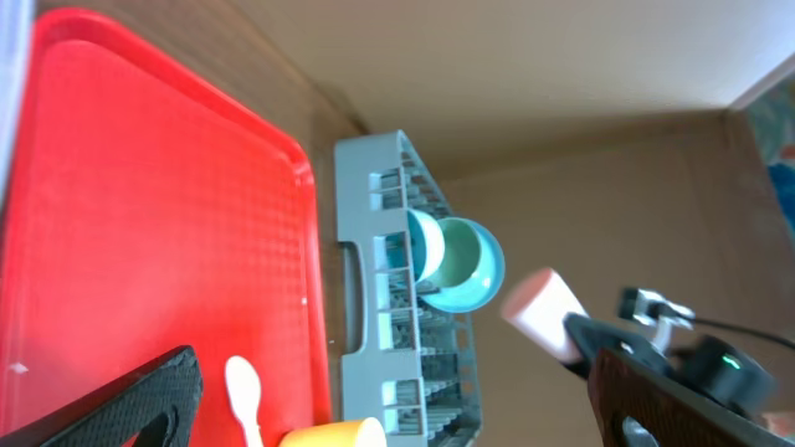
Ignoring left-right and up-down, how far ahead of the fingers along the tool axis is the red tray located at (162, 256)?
6.7 in
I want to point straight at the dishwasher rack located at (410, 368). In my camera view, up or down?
down
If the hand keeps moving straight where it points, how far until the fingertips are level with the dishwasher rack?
11.3 in
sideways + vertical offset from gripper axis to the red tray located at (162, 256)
6.5 in to the left, 2.8 in down
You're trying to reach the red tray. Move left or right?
left
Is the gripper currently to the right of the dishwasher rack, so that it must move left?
no
